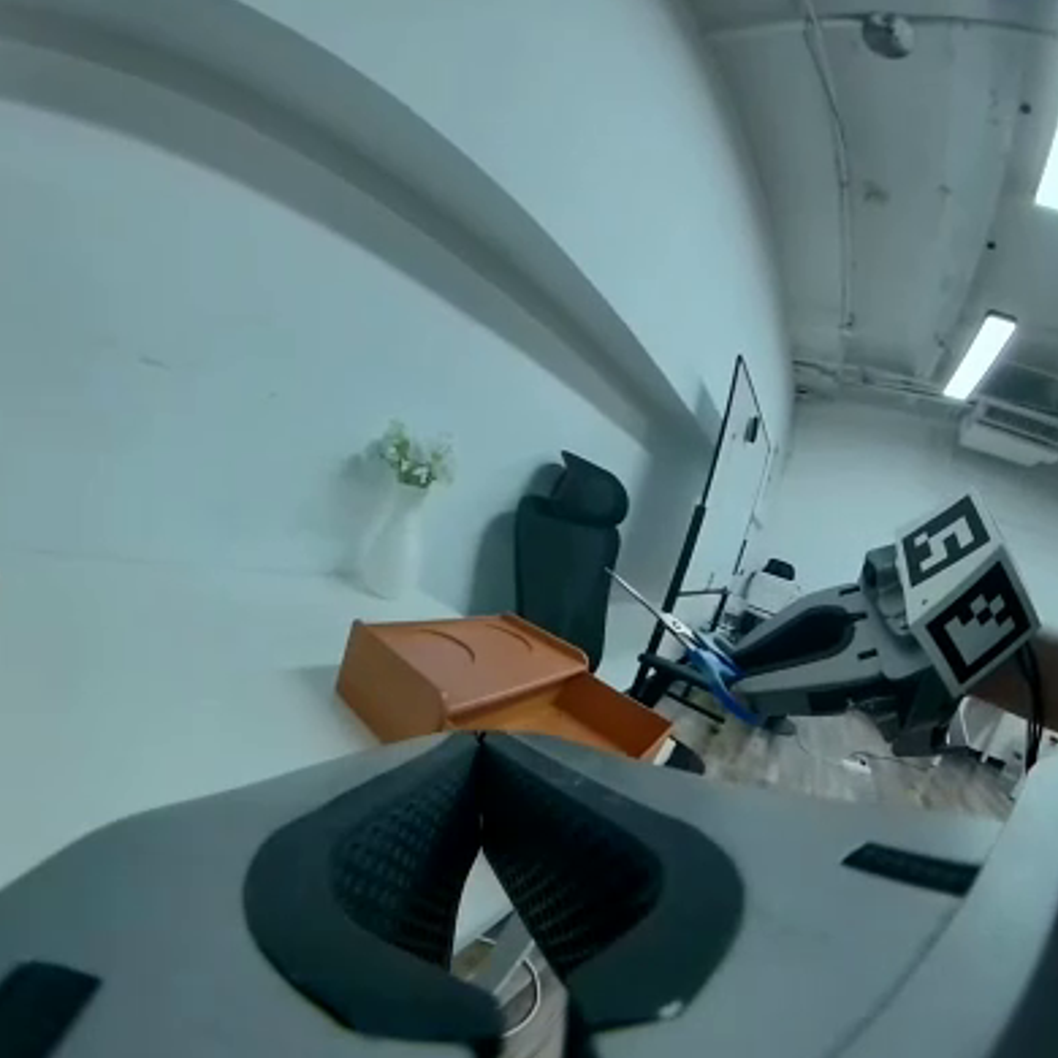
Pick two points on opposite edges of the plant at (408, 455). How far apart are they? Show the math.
Physical size: about 15.2 cm
Opposite edges: (374, 442), (452, 473)
Size in the image = sqrt((452 - 374)^2 + (473 - 442)^2) = 84 px
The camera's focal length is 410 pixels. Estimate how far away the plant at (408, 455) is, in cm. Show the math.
Distance from the camera = focal length * physical size / size in the image = 410 * 15.2 / 84 = 74.2 cm
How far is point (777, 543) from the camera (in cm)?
419.8
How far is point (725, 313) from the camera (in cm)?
154.5
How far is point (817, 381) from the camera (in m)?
3.690
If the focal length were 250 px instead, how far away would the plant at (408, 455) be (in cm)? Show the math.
Distance from the camera = focal length * physical size / size in the image = 250 * 15.2 / 84 = 45.2 cm
